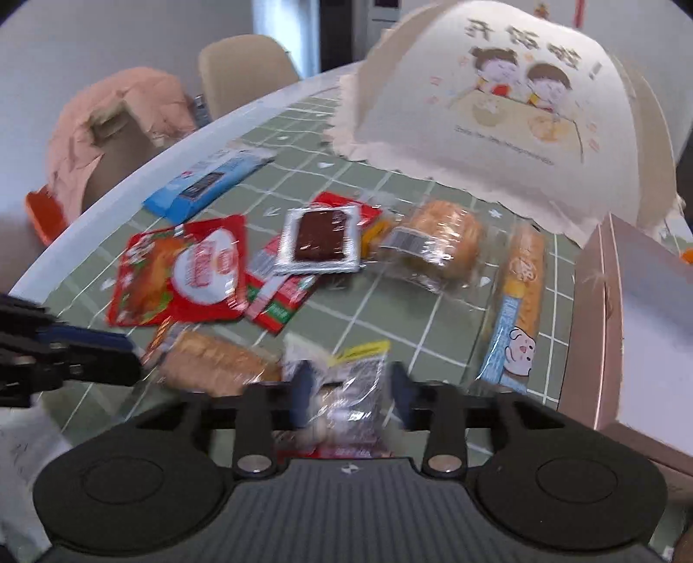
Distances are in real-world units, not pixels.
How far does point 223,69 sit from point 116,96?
332 mm

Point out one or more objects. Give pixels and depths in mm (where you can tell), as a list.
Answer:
- long stick pack (519, 286): 196 mm
- white mesh food cover (511, 112)
- pink open box (632, 312)
- clear red-and-yellow snack bag (350, 389)
- pink jacket (112, 116): 616 mm
- bread pack (438, 251): 215 mm

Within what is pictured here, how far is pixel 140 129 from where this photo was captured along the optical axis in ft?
2.209

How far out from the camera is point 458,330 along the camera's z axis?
0.699 feet

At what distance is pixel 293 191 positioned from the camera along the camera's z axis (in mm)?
314

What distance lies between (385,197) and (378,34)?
13.333ft

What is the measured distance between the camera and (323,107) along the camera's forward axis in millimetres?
484

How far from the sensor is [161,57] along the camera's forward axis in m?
1.300

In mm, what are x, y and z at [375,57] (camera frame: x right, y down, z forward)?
(55, -509, 561)

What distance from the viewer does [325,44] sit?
8.649 feet

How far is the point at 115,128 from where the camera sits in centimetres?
65.7

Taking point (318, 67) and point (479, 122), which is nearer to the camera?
point (479, 122)

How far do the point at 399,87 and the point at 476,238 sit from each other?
0.762 ft

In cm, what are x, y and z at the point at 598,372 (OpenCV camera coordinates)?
(14.1, 4.5, 13.9)

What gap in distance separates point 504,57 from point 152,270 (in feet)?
1.395

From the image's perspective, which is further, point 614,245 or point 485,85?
point 485,85

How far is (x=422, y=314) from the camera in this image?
222mm
